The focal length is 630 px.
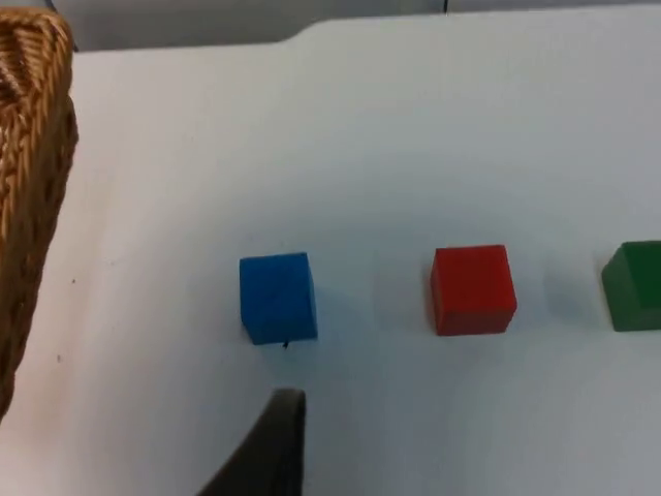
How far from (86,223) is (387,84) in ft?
0.942

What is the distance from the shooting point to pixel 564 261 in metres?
0.469

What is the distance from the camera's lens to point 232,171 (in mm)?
533

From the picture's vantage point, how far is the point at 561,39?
22.90 inches

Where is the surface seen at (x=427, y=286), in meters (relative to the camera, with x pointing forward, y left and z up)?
(0.467, -0.072, -0.015)

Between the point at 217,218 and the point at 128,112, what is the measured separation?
0.150 m

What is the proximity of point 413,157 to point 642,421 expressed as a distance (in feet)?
0.853

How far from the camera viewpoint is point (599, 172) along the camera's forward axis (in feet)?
1.662

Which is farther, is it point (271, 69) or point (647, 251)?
point (271, 69)

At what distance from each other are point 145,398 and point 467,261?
0.240 meters

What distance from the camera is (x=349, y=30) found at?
0.607 meters

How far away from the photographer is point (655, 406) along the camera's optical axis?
1.356 feet

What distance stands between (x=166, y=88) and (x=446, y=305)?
1.131ft

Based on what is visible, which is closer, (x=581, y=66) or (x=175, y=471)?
(x=175, y=471)

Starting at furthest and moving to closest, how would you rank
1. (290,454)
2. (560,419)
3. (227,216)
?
(227,216), (560,419), (290,454)

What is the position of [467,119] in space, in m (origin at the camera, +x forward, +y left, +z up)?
(0.543, -0.118, 0.127)

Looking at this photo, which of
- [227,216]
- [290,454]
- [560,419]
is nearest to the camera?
[290,454]

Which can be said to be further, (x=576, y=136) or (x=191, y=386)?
(x=576, y=136)

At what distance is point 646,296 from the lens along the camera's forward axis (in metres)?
0.404

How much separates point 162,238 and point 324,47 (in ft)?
0.799

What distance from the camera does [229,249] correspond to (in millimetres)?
495

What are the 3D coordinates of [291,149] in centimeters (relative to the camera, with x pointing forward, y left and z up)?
(54.1, 3.2, 10.1)

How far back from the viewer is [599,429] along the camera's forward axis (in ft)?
1.342
